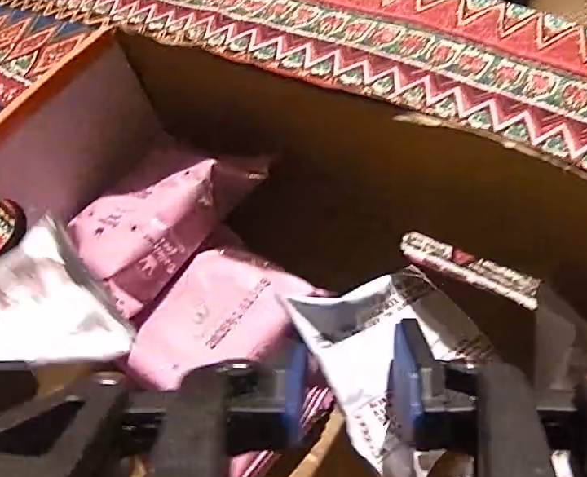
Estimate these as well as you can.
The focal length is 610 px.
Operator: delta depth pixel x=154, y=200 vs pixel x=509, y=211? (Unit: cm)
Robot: 3.4 cm
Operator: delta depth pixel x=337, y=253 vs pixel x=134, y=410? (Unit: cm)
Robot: 14.2 cm
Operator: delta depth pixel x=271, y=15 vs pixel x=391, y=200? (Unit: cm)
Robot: 13.3 cm
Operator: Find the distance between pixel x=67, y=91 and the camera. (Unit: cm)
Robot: 22.6 cm
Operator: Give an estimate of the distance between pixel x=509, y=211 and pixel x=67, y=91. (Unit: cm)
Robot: 17.2 cm
